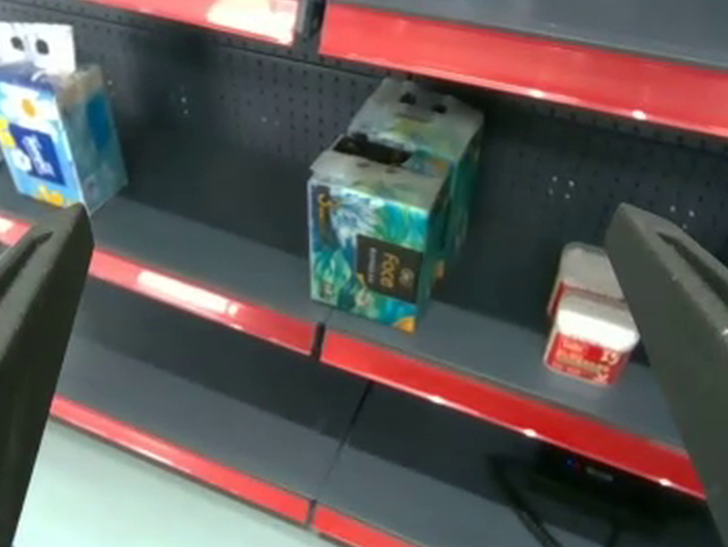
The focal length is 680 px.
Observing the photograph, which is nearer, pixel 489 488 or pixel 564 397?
pixel 564 397

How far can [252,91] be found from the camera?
949mm

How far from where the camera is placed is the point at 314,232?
2.416 feet

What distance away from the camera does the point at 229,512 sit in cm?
111.4

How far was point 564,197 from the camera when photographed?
34.75 inches

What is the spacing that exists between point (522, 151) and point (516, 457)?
1.667 feet

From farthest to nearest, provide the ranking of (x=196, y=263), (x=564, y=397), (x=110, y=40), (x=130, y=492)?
(x=130, y=492) → (x=110, y=40) → (x=196, y=263) → (x=564, y=397)

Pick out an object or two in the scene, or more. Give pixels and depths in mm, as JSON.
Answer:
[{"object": "green box", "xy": [390, 213], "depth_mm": 681}, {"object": "small jar", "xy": [597, 316], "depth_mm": 731}]

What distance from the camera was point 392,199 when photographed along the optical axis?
26.53 inches

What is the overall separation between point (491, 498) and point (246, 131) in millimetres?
675

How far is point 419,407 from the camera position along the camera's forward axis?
1150 mm

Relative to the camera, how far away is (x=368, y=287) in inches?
30.19

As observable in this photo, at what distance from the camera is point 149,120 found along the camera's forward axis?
1.06 m

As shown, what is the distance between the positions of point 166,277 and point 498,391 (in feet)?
1.40

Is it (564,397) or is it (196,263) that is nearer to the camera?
(564,397)

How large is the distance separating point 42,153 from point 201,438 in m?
0.52

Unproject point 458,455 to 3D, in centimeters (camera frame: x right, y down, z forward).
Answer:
(14.7, 29.2, 109.6)

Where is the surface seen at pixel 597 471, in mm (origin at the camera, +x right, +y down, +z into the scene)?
(359, 310, 1087)
